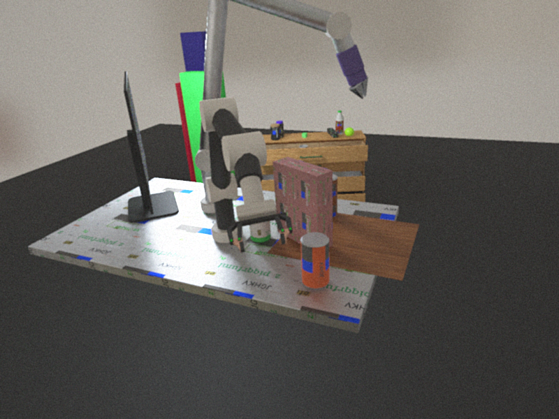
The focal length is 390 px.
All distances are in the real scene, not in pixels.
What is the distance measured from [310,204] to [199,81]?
6.428 ft

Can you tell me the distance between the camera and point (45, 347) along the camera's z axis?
83.56 inches

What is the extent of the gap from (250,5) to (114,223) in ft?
2.65

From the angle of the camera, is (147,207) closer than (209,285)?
No

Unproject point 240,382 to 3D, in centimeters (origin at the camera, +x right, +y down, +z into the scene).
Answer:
(-18.3, 81.5, 184.2)

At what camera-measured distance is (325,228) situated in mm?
1058

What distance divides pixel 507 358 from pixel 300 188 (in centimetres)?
154.3

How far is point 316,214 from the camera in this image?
1021 mm

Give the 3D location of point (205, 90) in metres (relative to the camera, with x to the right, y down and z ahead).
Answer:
(-0.223, -0.360, 1.183)

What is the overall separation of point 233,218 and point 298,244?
20.7cm

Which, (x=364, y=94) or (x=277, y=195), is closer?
(x=277, y=195)

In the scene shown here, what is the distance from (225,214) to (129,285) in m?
1.76

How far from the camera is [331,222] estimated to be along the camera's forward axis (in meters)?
1.07

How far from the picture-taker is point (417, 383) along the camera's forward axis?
177.9cm

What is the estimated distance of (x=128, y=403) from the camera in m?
1.77

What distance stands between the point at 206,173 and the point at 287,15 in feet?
1.76

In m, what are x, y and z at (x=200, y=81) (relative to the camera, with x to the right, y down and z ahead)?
(-0.536, -0.874, 2.667)

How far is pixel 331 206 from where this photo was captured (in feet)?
3.43

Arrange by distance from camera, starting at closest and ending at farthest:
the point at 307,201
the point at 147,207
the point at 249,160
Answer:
1. the point at 249,160
2. the point at 307,201
3. the point at 147,207

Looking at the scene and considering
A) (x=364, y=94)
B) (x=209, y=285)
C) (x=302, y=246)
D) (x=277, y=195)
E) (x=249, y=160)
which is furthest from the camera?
(x=364, y=94)

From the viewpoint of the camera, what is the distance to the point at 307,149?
2905 mm

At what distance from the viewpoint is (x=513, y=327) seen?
6.745 feet
